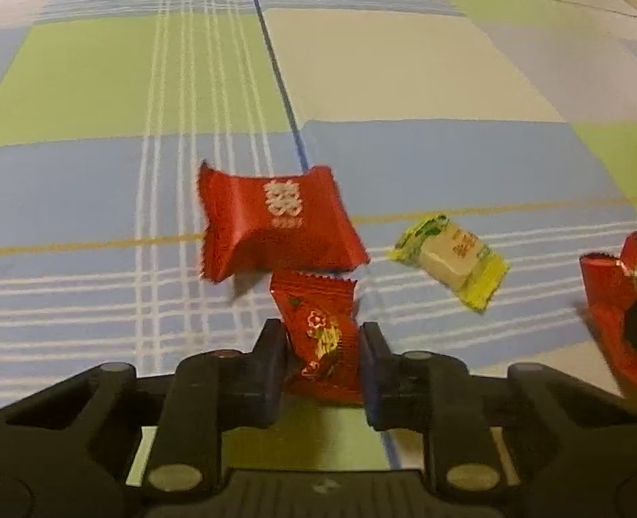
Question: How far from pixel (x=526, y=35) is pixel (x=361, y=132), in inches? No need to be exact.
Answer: Somewhere around 9 in.

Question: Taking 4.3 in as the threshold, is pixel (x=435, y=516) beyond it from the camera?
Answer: no

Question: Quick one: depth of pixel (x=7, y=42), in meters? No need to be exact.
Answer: Pixel (x=7, y=42) sits about 0.29 m away.

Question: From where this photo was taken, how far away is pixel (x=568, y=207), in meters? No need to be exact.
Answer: I'd say 0.24 m.

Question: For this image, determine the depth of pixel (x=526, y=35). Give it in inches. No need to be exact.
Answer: Depth: 14 in.

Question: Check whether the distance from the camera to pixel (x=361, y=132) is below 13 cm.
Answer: no

